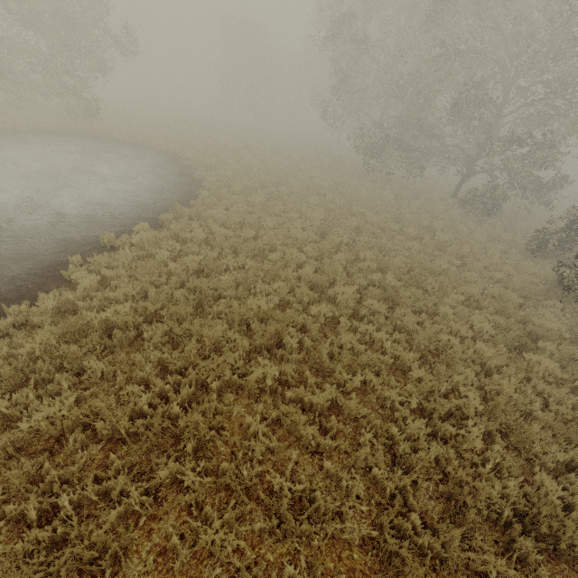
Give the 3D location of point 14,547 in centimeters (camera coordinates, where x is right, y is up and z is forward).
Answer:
(-313, -295, 330)

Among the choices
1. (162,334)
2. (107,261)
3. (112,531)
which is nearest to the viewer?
(112,531)

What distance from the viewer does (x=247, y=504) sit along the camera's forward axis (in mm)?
3688

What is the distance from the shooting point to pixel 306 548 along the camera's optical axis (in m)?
3.77

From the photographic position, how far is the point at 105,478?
3.90m

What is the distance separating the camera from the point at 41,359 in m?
4.91

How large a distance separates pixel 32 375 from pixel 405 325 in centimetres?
803

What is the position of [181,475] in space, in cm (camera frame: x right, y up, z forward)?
(-151, -263, 407)

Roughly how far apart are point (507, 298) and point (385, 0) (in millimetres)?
24912

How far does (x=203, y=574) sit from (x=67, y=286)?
6.70 meters

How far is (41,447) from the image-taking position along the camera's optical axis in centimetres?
416

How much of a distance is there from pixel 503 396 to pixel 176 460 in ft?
19.6

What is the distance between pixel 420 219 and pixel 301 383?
14.2 meters

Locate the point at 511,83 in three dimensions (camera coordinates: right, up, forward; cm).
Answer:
(1402, 1294, 1820)

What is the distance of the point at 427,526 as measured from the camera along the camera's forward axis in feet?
13.9

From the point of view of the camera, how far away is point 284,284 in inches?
316

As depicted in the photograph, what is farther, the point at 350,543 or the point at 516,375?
the point at 516,375

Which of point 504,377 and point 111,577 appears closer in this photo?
point 111,577

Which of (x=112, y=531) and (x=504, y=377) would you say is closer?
(x=112, y=531)

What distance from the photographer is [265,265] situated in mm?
8867

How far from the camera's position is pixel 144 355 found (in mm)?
5539

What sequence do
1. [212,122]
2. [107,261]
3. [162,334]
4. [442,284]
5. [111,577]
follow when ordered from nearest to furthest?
[111,577], [162,334], [107,261], [442,284], [212,122]

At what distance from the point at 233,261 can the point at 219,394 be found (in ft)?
15.0
